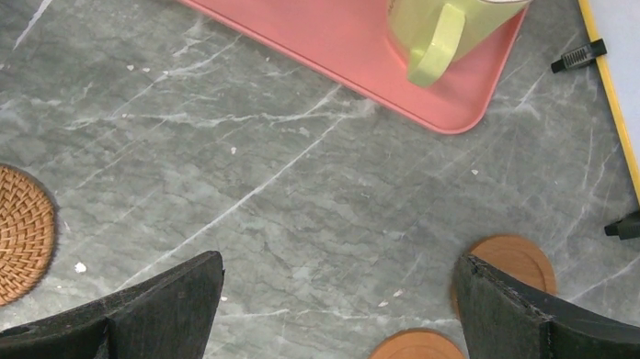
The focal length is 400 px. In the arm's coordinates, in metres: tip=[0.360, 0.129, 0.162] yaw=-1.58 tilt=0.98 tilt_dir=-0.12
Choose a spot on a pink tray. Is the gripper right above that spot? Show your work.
Pink tray: pixel (325, 27)
Spot straight below the gripper: (312, 255)
Offset right in the picture ≈ 0.007 m
Offset up in the picture ≈ 0.177 m
Picture right, in the arm's axes = (cos(yaw), sin(yaw)) = (cos(-1.58), sin(-1.58)) = (-0.009, -1.000)
Picture up, in the arm's axes = (-sin(yaw), cos(yaw)) = (1.000, -0.009)
Move = offset right · picture right + offset up · picture up = 0.007 · (-0.009, -1.000) + 0.177 · (1.000, -0.009) = (0.177, -0.009) m
Target = tip + move = (0.360, 0.129) + (0.177, -0.009) = (0.537, 0.120) m
Distance to move = √(0.177² + (-0.009)²) = 0.177 m
Lined up (within 0.02 m)? 0.177 ≥ 0.02, so no
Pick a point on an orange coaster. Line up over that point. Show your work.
Orange coaster: pixel (509, 252)
Spot straight below the gripper: (312, 255)
Offset right in the picture ≈ 0.159 m
Offset up in the picture ≈ 0.003 m
Picture right, in the arm's axes = (cos(yaw), sin(yaw)) = (cos(-1.58), sin(-1.58)) = (-0.009, -1.000)
Picture up, in the arm's axes = (-sin(yaw), cos(yaw)) = (1.000, -0.009)
Move = offset right · picture right + offset up · picture up = 0.159 · (-0.009, -1.000) + 0.003 · (1.000, -0.009) = (0.002, -0.159) m
Target = tip + move = (0.360, 0.129) + (0.002, -0.159) = (0.362, -0.030) m
Distance to move = √(0.002² + (-0.159)²) = 0.159 m
Already lined up (within 0.02 m)? 0.159 ≥ 0.02, so no
